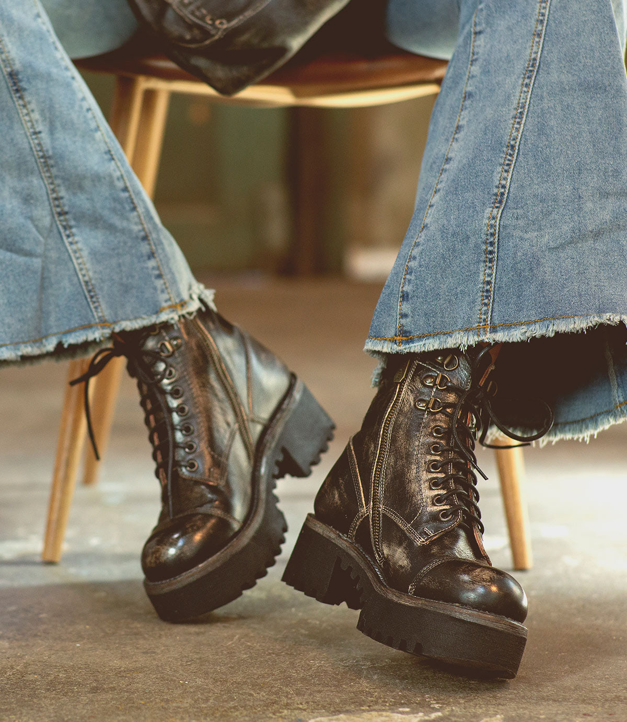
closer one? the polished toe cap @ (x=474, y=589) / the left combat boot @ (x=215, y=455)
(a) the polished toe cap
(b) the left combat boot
(a) the polished toe cap
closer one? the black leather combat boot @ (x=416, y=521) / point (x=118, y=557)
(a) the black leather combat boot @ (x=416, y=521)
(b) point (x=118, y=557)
(a) the black leather combat boot @ (x=416, y=521)
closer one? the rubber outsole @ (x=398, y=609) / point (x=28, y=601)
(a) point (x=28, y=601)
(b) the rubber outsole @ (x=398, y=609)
(b) the rubber outsole @ (x=398, y=609)
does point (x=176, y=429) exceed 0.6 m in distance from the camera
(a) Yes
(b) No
(a) Yes
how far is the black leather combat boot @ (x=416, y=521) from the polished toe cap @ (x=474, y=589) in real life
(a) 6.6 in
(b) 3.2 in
(b) 3.2 in
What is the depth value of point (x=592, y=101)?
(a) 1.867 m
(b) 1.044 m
(b) 1.044 m
